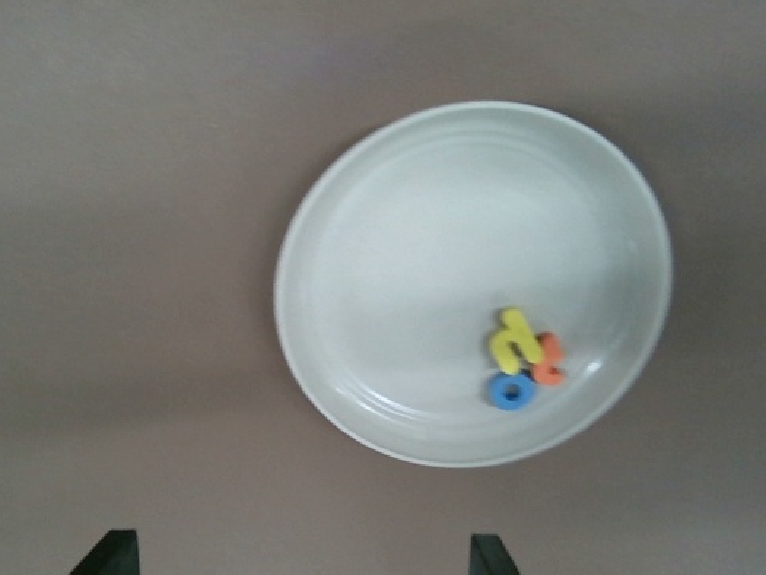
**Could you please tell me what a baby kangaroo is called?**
It's called a joey.

**Forward gap along the approach axis between gripper tips and the beige plate at (474, 280) in millimetres?**
149 millimetres

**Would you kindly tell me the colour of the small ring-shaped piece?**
The small ring-shaped piece is blue.

**Based on the wrist camera, what up or down move of the end effector aligns it with the beige plate at (474, 280) in millimetres?**
Up by 75 millimetres

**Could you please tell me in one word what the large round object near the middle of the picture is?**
Plate

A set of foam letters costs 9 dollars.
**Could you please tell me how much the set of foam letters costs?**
The set of foam letters costs 9 dollars.

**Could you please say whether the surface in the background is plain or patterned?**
The background surface looks plain, with no clear pattern.

